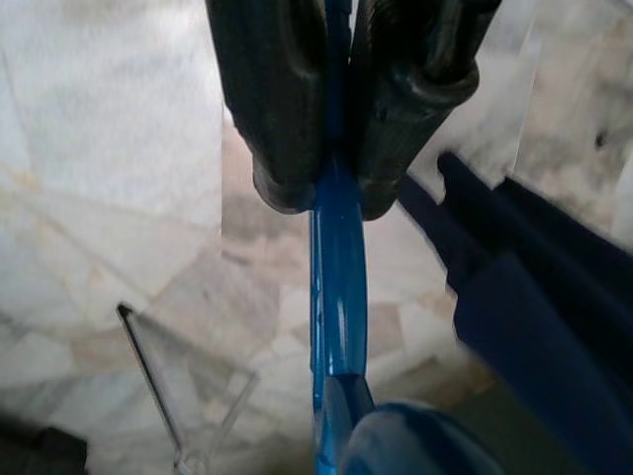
> Depth estimate for the spot at pixel column 243, row 330, please. Reply in plain English.
The picture puts the spot at pixel column 243, row 330 at a depth of 1009 millimeters.
> Compare the spot at pixel column 68, row 243 with the spot at pixel column 602, row 167: which one is closer to the camera? Reply in plain English.
Between the spot at pixel column 68, row 243 and the spot at pixel column 602, row 167, the lens is nearest to the spot at pixel column 68, row 243.
> hey which is further back, the spot at pixel column 33, row 413 or the spot at pixel column 161, row 230
Reply in plain English.
As for the spot at pixel column 33, row 413 and the spot at pixel column 161, row 230, the farther away is the spot at pixel column 33, row 413.
